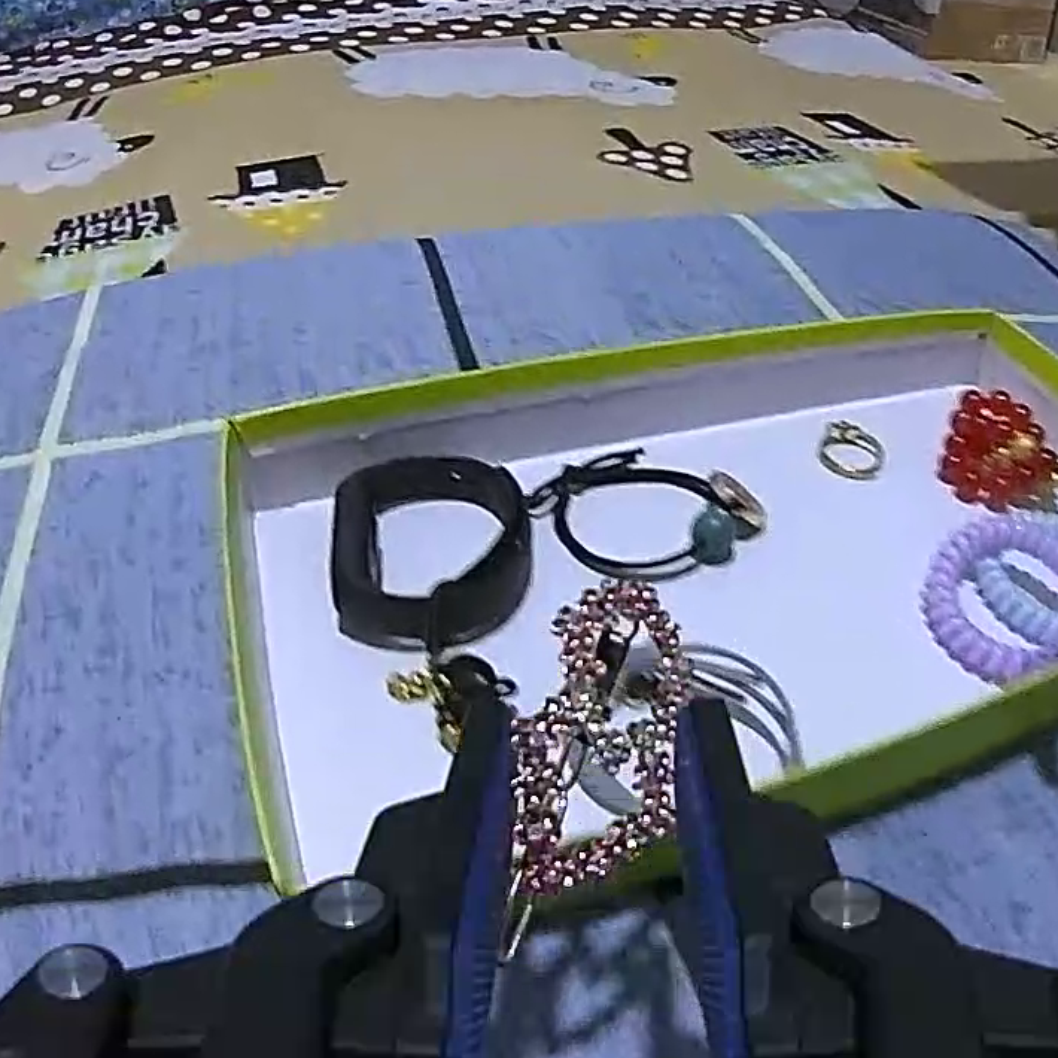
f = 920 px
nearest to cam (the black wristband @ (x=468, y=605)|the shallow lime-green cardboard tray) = shallow lime-green cardboard tray
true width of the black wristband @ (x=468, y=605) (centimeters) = 5.1
